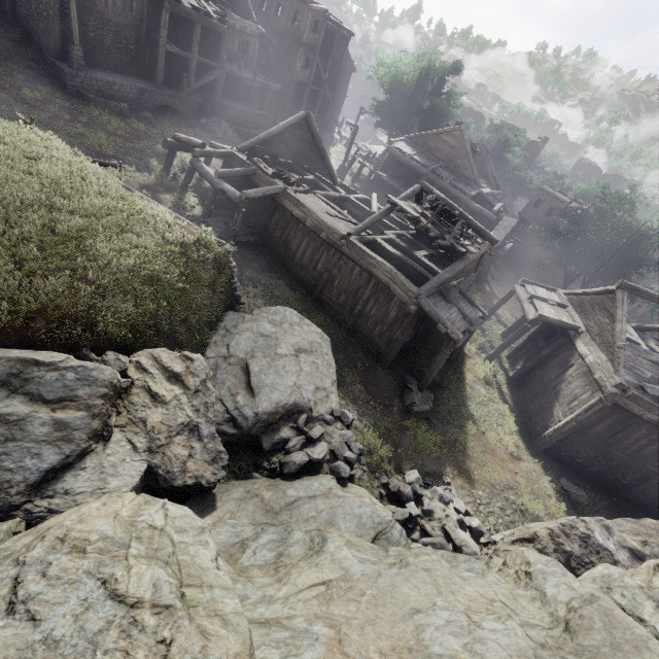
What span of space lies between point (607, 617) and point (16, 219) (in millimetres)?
15335

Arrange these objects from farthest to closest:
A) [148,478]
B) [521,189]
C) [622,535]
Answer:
[521,189] → [622,535] → [148,478]

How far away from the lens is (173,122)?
2358cm

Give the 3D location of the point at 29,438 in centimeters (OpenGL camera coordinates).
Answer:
(-548, -198, -602)

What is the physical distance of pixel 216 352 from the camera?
11.1m

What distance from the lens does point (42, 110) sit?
694 inches

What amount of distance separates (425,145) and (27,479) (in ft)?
113

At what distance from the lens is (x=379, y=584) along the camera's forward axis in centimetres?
568

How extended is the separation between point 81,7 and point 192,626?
30317 mm

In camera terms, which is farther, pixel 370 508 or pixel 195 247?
pixel 195 247

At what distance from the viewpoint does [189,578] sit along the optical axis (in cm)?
441

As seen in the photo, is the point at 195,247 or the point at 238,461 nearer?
the point at 238,461

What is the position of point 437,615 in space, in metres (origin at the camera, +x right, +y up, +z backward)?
(1.75, -4.64, -5.36)

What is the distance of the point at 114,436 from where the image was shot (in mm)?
7062

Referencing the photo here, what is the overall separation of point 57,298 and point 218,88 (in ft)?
85.6

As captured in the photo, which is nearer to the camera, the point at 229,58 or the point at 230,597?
the point at 230,597

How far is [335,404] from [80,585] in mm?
8892

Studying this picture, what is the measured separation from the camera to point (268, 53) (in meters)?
29.9

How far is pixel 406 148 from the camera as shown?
29.8 m

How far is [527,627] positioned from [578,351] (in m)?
14.7

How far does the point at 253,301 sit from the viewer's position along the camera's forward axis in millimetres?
14891

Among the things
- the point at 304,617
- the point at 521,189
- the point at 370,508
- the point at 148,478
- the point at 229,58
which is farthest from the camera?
the point at 521,189

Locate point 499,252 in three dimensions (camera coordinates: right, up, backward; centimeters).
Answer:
(2169, 976, -4194)
